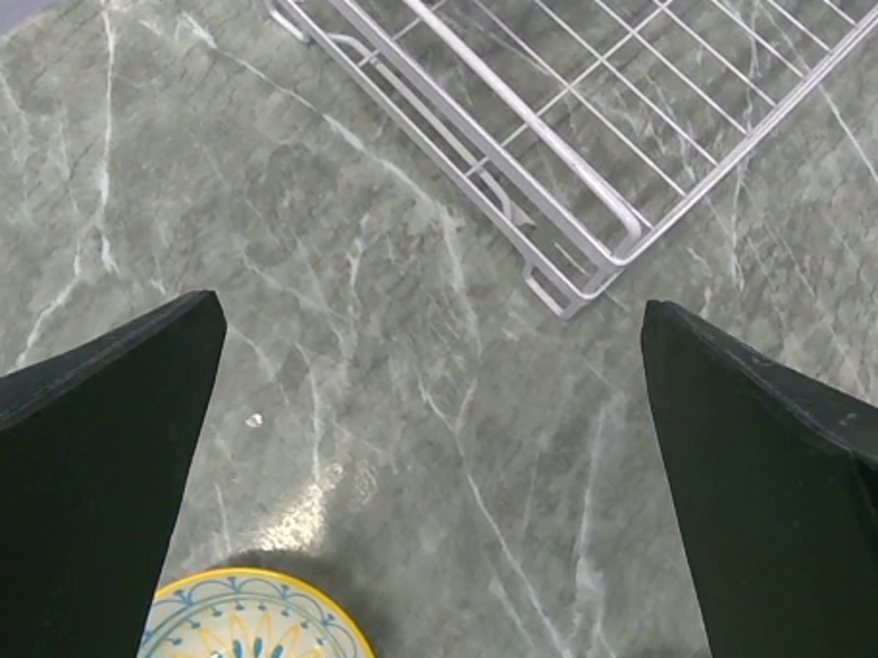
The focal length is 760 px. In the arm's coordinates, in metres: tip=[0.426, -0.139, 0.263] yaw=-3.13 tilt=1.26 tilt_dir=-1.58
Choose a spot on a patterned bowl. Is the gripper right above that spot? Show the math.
Patterned bowl: at (224, 624)
Where the gripper would land: (422, 441)
Offset right in the picture ≈ -0.085 m
Offset up in the picture ≈ -0.082 m
Picture right, in the arm's axes = (cos(yaw), sin(yaw)) = (cos(-3.13), sin(-3.13)) = (-1.000, -0.012)
Picture up, in the arm's axes = (-sin(yaw), cos(yaw)) = (0.012, -1.000)
Move = offset right × picture right + offset up × picture up = -0.085 × (-1.000, -0.012) + (-0.082) × (0.012, -1.000) = (0.084, 0.083) m
Goal = tip + move = (0.426, -0.139) + (0.084, 0.083) = (0.510, -0.056) m
Distance to move = √(0.084² + 0.083²) = 0.118 m
Lined up (within 0.02 m)? 0.118 ≥ 0.02, so no
